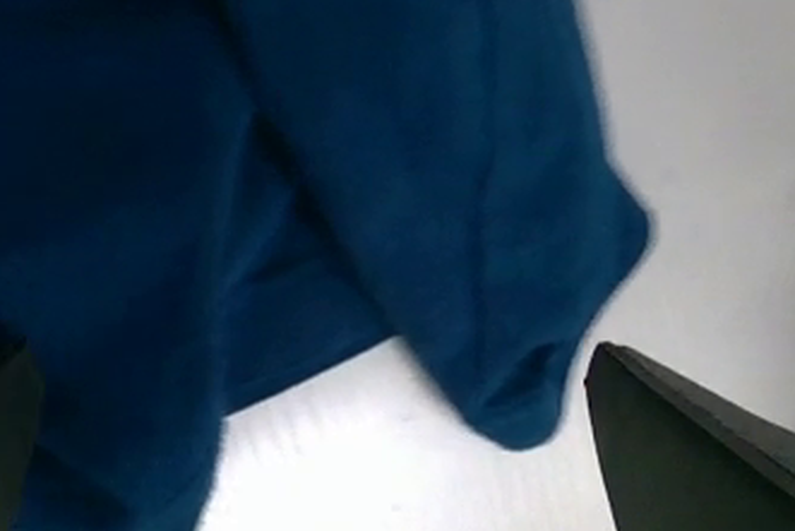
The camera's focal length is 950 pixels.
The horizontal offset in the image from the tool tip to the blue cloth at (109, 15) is 3.1 centimeters left.
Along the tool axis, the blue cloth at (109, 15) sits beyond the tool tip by 4.0 centimeters.
